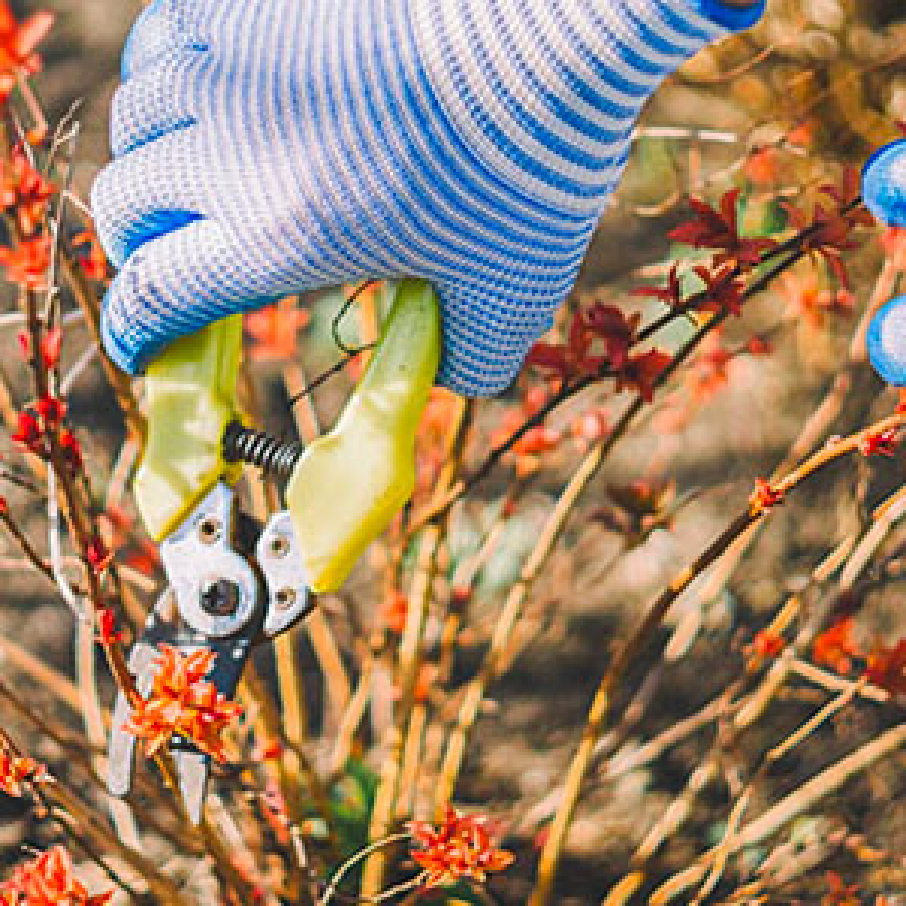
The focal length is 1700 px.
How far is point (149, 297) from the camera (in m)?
0.450
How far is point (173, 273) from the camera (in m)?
0.446
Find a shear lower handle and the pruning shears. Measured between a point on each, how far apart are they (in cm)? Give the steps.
Shear lower handle: at (369, 445), depth ~ 44.3 cm
Pruning shears: at (294, 542), depth ~ 45.8 cm
Offset across the image ~ 3.3 cm
Depth offset = 45.8 - 44.3 = 1.5 cm
Distance = sqrt(offset across the image**2 + depth offset**2) = sqrt(3.3**2 + 1.5**2) = 3.6 cm
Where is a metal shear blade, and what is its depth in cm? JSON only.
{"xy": [212, 617], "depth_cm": 46.6}
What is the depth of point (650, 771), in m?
0.697
